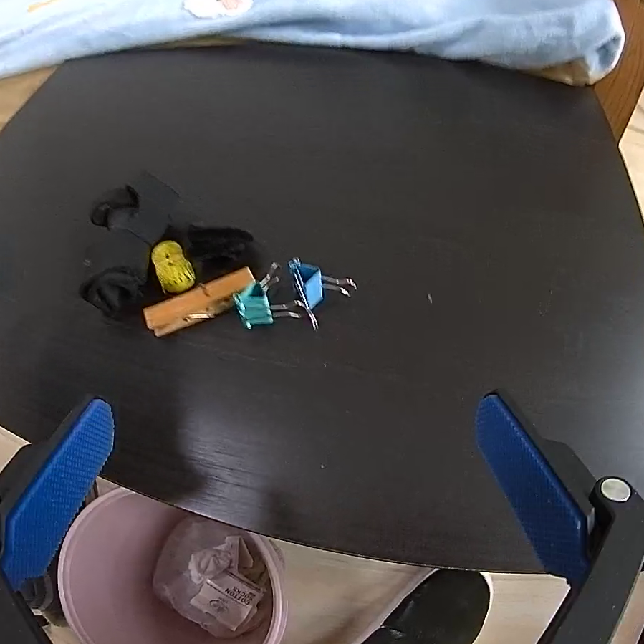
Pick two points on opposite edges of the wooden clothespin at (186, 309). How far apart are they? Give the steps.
Real span: about 6.2 cm
Opposite edges: (146, 326), (256, 281)
Apparent span = sqrt((256 - 146)^2 + (326 - 281)^2) = 119 px
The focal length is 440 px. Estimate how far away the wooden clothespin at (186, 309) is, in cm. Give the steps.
Distance = focal length * real span / apparent span = 440 * 6.2 / 119 = 22.9 cm
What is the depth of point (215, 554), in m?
0.445
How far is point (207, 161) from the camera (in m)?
0.302
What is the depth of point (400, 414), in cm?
19.2
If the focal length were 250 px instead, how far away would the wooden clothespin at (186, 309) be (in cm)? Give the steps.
Distance = focal length * real span / apparent span = 250 * 6.2 / 119 = 13.0 cm
